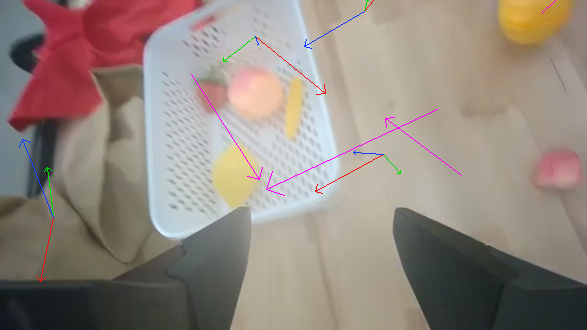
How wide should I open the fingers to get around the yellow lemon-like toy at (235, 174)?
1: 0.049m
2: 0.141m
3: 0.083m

1

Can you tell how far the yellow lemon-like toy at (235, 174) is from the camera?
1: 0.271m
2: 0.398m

1

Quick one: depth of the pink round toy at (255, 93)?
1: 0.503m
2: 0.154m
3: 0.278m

3

